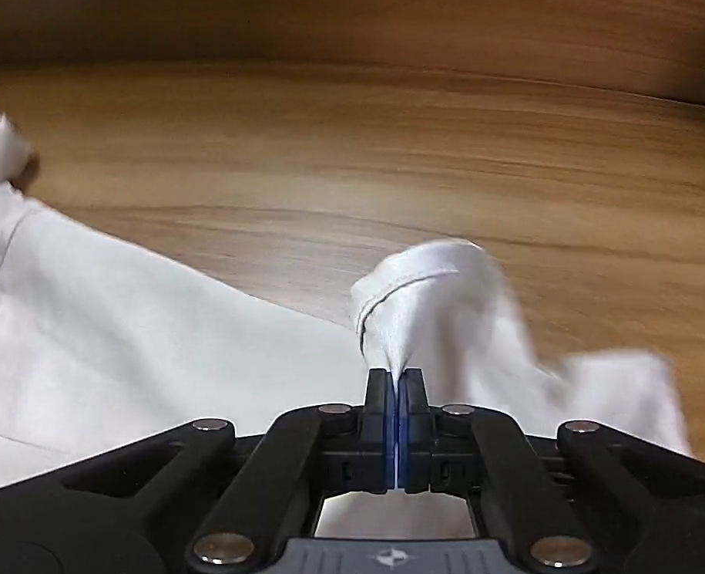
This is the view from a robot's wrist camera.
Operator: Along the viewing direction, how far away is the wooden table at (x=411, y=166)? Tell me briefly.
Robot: It's 276 millimeters away.
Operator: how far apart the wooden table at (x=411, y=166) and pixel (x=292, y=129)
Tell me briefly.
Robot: It's about 68 millimeters.
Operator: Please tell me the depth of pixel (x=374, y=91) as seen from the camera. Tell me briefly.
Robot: Estimated at 298 millimeters.
